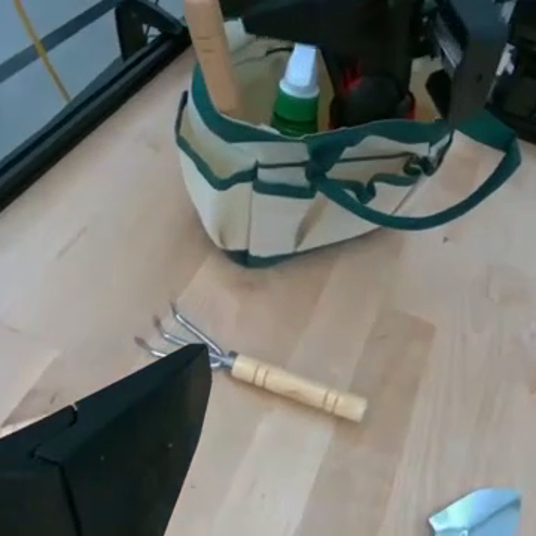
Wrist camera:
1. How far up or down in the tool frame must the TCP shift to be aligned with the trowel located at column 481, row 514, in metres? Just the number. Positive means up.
-0.191
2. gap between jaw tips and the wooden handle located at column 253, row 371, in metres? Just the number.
0.229
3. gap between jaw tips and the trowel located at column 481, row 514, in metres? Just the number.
0.249
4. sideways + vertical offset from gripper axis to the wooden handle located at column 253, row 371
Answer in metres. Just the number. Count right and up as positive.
-0.063, -0.118
